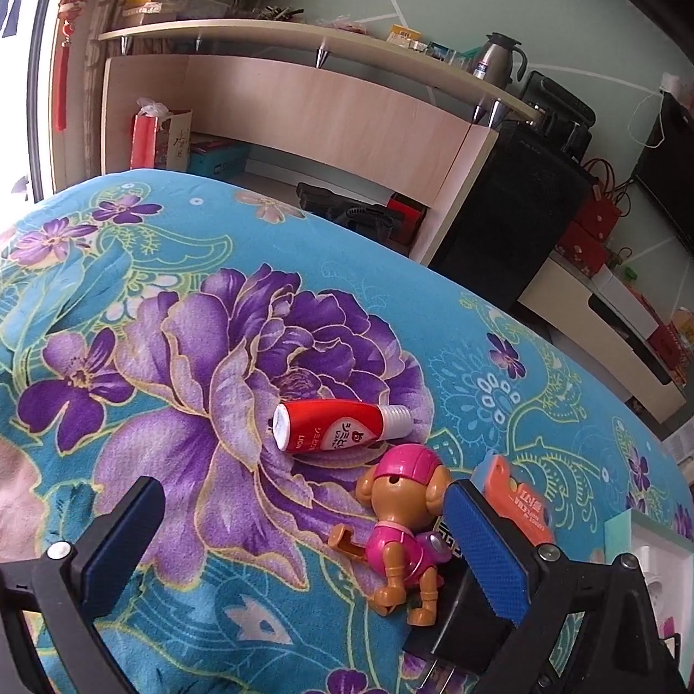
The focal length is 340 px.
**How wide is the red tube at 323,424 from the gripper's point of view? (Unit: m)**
0.024 m.

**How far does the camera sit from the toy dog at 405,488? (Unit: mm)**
131 mm.

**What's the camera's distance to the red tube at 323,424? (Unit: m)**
0.152 m.

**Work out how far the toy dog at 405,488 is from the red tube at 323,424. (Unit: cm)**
4.7 cm.

